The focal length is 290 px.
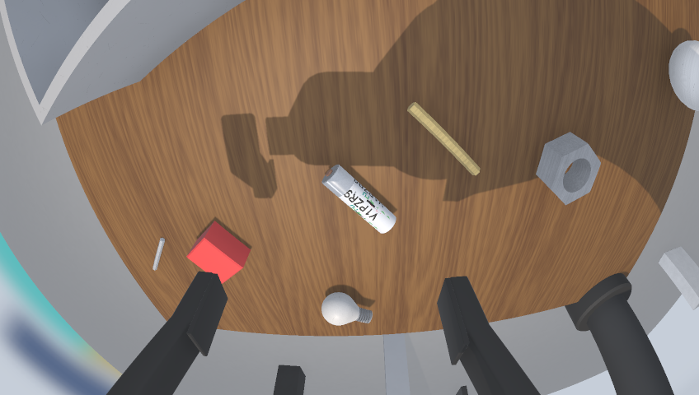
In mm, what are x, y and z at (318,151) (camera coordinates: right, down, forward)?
(-18, -26, 163)

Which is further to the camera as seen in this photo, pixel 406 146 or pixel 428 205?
pixel 428 205

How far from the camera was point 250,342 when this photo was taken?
6.222 ft

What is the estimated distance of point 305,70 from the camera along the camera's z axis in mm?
138

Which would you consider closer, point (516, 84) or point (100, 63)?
point (100, 63)

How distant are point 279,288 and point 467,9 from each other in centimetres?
23.8

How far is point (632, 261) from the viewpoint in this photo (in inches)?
8.43

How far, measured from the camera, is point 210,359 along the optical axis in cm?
217.3

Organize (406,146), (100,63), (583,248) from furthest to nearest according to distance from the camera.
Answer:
(583,248) → (406,146) → (100,63)

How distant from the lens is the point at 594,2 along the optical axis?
99 mm

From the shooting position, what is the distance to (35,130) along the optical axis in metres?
0.983

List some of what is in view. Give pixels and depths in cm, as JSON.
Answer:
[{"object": "block", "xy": [218, 253], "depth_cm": 18.0}, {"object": "bulb", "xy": [344, 310], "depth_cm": 20.6}, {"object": "nut", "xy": [578, 172], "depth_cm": 15.2}, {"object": "battery", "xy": [358, 198], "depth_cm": 16.2}]

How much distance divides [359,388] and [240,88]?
2.893m

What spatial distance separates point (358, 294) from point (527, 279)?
0.155 metres

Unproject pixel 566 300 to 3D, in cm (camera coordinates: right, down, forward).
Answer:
(24.3, 11.6, 24.3)

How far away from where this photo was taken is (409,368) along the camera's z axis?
80.66 inches

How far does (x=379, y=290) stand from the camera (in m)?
0.225

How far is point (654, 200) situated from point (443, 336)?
6.210 ft
